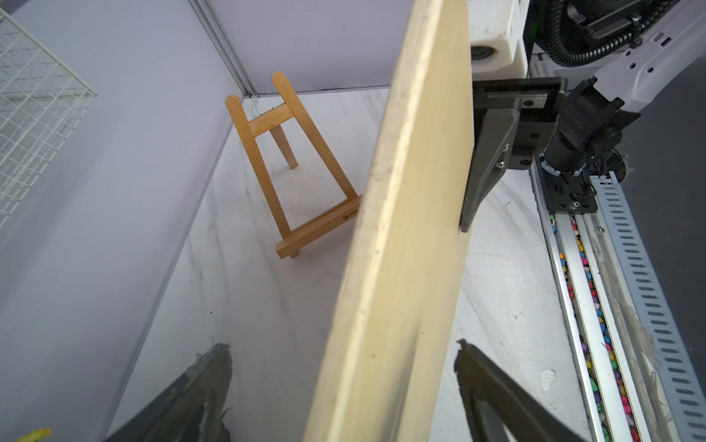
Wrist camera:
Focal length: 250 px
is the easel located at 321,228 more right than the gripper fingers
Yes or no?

no

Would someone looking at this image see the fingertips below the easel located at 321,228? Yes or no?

Yes.

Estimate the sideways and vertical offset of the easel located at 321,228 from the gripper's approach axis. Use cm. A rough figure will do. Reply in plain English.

It's 5 centimeters left and 13 centimeters down.

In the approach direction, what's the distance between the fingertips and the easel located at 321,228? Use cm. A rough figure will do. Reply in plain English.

About 33 centimeters along the axis.

